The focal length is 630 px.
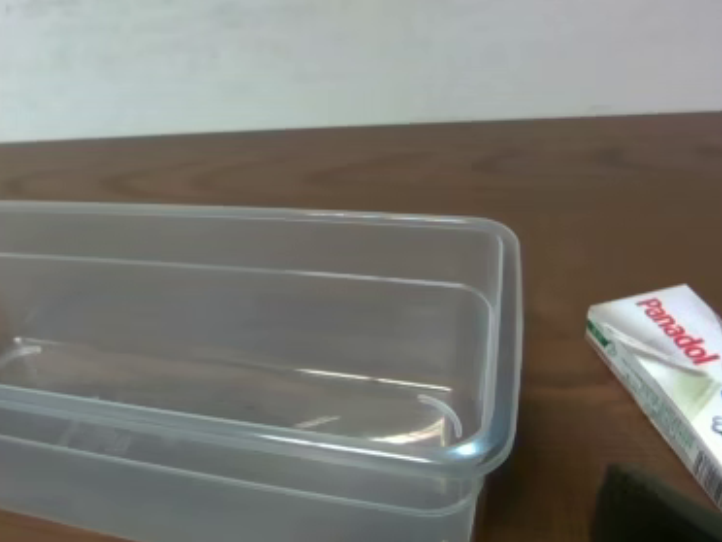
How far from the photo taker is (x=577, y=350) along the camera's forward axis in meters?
0.35

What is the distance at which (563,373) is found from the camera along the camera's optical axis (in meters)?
0.33

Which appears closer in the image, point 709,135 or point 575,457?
point 575,457

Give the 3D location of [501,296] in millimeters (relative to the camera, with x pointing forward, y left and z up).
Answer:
(233, -49, -9)

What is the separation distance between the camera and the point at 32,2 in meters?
0.57

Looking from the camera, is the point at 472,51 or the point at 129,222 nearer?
the point at 129,222

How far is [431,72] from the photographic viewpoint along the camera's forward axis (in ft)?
1.86

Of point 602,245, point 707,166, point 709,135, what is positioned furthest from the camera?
point 709,135

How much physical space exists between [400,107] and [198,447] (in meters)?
0.46

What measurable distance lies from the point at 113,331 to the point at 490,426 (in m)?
0.25

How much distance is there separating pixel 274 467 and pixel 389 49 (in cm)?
44.8

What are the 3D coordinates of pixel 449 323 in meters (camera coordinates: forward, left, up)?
(0.295, -0.039, -0.024)

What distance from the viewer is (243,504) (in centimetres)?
21.7

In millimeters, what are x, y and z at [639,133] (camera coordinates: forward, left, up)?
(548, -225, 112)

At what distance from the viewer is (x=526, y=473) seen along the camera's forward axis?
0.29m

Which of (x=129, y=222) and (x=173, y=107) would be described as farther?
(x=173, y=107)

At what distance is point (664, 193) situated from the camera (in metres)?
0.47

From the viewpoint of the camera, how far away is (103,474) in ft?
0.74

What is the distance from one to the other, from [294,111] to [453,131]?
15.1cm

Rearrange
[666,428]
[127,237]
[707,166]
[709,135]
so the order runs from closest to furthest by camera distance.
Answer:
[666,428]
[127,237]
[707,166]
[709,135]

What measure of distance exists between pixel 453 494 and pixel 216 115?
1.684 ft

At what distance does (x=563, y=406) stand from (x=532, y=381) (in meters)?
0.02

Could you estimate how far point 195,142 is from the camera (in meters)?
0.61
